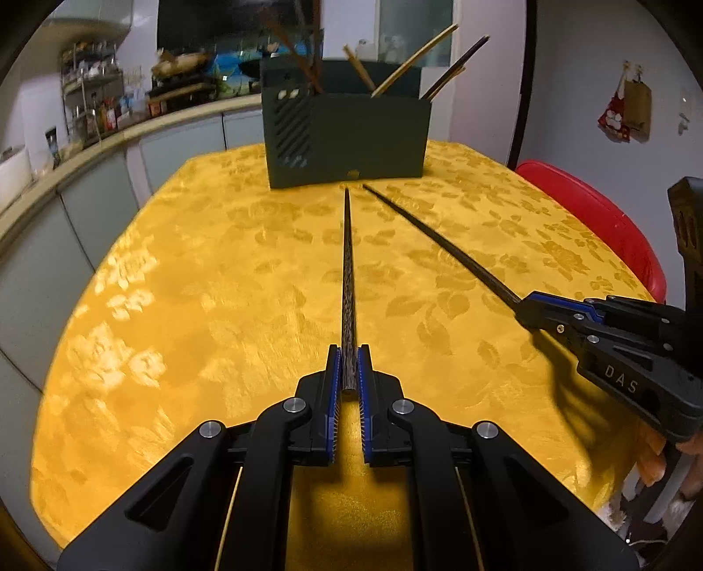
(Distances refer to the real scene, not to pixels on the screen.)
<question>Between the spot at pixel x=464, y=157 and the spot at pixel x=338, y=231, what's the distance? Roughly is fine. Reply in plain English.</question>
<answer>Looks like 40 cm.</answer>
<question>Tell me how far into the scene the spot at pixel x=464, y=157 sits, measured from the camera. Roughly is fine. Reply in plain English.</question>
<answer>About 47 cm.</answer>
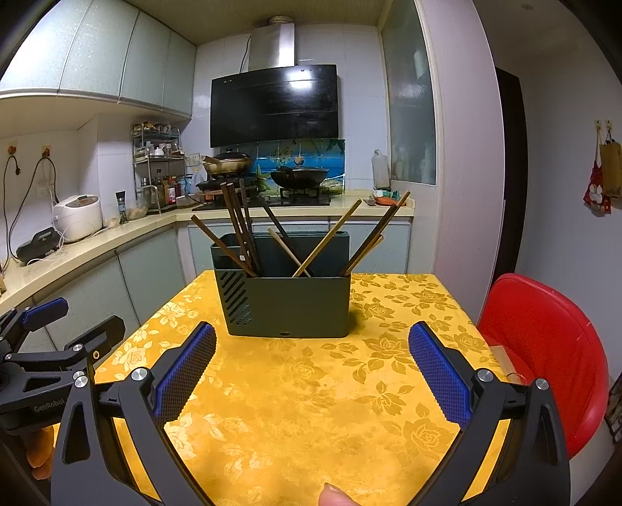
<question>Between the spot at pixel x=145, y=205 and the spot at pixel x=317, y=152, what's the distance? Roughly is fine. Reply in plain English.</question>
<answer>Looks like 115 cm.</answer>
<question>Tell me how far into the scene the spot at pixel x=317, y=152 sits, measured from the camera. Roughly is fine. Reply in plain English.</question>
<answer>About 146 cm.</answer>
